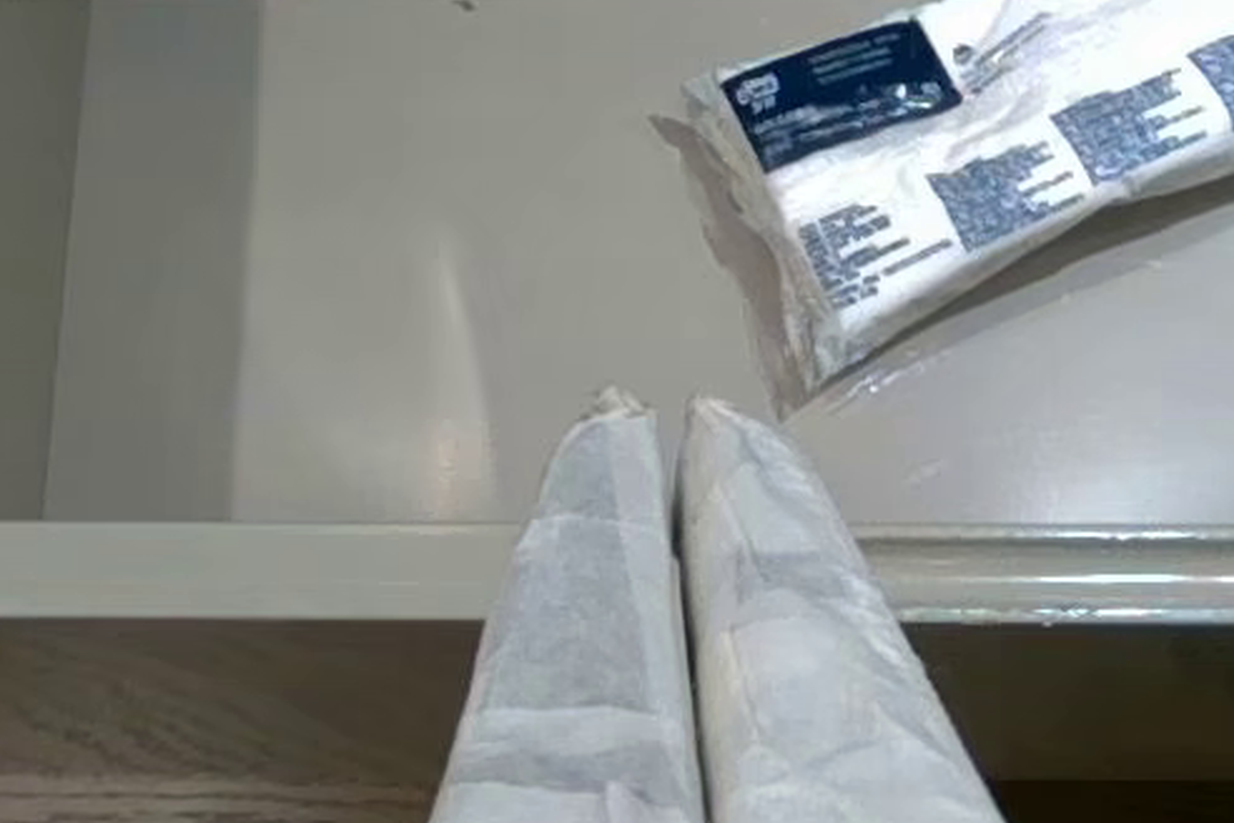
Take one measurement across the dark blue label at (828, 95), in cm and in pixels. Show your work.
Physical size ≈ 6.8 cm
Endpoints: (743, 126), (937, 57)
Size in the image = √((937 − 743)² + (126 − 57)²) = 206 px
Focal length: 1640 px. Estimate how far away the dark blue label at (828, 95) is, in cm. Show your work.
Depth = focal length × physical size / size in the image = 1640 × 6.8 / 206 = 54.1 cm
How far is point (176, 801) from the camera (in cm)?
89.6
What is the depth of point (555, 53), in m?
0.57
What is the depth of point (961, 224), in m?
0.50
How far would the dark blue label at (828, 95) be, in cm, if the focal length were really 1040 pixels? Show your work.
Depth = focal length × physical size / size in the image = 1040 × 6.8 / 206 = 34.3 cm
